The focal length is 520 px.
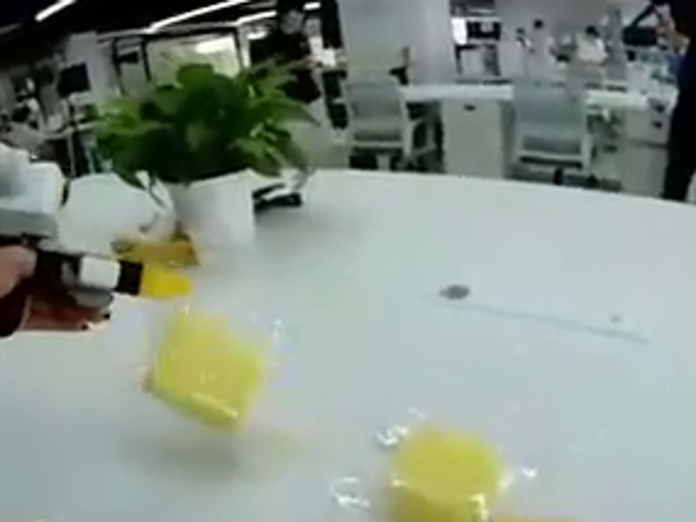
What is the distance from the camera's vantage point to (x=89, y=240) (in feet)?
3.395

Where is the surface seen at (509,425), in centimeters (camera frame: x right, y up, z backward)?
(14.3, -13.9, -41.7)

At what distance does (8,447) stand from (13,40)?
20.008 feet

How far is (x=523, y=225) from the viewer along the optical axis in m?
0.874

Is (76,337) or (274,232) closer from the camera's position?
(76,337)

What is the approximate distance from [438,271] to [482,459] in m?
0.410

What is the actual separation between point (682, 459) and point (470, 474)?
0.670 feet

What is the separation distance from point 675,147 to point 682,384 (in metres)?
2.607

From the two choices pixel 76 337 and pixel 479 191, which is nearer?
pixel 76 337

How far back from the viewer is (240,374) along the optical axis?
39.7cm

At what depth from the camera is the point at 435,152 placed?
349.2 cm

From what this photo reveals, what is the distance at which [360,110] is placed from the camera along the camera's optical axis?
11.033 ft

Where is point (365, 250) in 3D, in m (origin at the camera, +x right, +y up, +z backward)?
(0.027, 0.018, -0.816)

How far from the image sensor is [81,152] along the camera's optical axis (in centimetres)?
506.5

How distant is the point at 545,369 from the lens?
48.6 cm

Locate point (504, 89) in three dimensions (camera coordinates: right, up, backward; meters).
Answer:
(1.064, 1.150, -3.212)

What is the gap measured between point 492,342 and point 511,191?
61.7 centimetres

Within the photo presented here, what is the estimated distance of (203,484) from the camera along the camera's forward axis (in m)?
0.375

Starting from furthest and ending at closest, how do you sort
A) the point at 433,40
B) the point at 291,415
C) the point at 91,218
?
the point at 433,40 > the point at 91,218 > the point at 291,415

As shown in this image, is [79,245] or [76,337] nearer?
[76,337]

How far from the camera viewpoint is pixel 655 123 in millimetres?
2583

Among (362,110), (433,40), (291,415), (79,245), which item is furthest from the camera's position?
(433,40)

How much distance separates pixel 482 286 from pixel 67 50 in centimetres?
609.6
